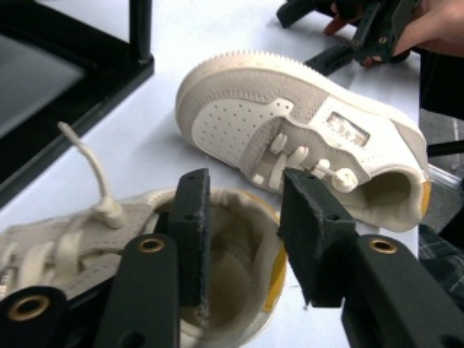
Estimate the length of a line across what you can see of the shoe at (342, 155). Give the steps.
Real size ≈ 15.2 cm
Opposite edges: (184, 80), (428, 196)
Size in the image = √((428 - 184)² + (196 - 80)²) = 270 px
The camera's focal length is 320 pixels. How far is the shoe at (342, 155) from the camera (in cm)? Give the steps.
Distance from the camera = focal length · real size / size in the image = 320 · 15.2 / 270 = 18.0 cm
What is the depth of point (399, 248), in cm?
6.8
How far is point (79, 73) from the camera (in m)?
0.242
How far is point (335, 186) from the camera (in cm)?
16.1
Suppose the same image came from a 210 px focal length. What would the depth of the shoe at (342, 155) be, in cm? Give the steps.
Distance from the camera = focal length · real size / size in the image = 210 · 15.2 / 270 = 11.8 cm
